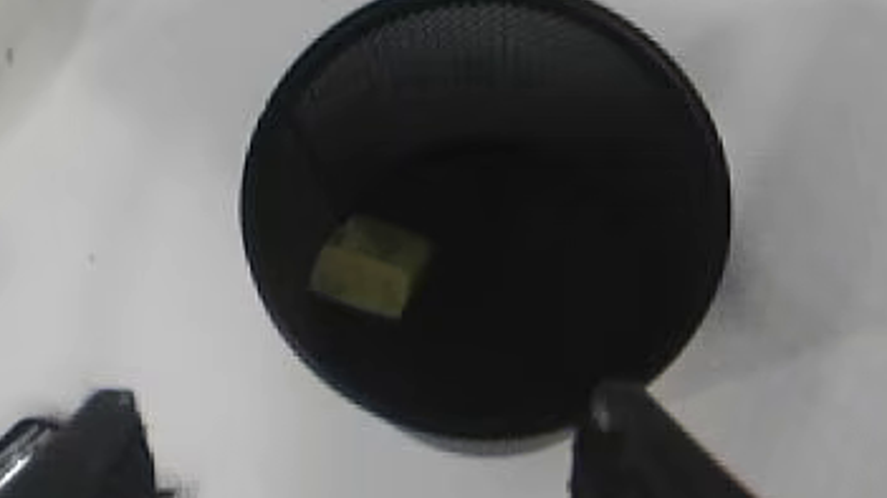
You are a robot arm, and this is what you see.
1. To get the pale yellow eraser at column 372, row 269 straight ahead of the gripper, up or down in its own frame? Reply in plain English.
You'd move down.
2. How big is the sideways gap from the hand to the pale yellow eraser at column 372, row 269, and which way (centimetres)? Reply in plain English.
Estimate: 0.7 cm right.
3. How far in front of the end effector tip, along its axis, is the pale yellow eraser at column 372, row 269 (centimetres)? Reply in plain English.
About 14.4 cm.
